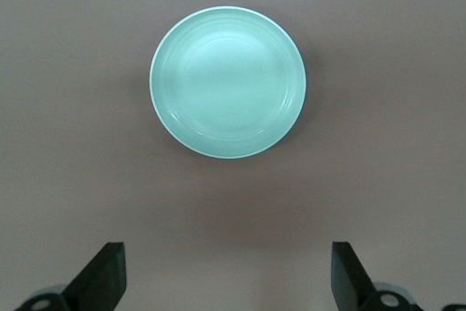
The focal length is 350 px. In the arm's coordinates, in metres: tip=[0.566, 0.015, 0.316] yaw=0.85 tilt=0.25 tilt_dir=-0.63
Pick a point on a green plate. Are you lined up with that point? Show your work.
Green plate: at (226, 81)
Where the gripper would land: (237, 83)
Error right in the image ~ -0.014 m
Error up in the image ~ 0.004 m
Image right, in the arm's axes = (cos(yaw), sin(yaw)) = (cos(0.85), sin(0.85)) = (0.660, 0.751)
Image up, in the arm's axes = (-sin(yaw), cos(yaw)) = (-0.751, 0.660)
Move = error right * image right + error up * image up = -0.014 * (0.660, 0.751) + 0.004 * (-0.751, 0.660) = (-0.012, -0.008) m
New position = tip + move = (0.566, 0.015) + (-0.012, -0.008) = (0.554, 0.007) m
Length of the move = sqrt((-0.012)**2 + (-0.008)**2) = 0.014 m
Lined up (within 0.02 m)? 0.014 < 0.02, so yes
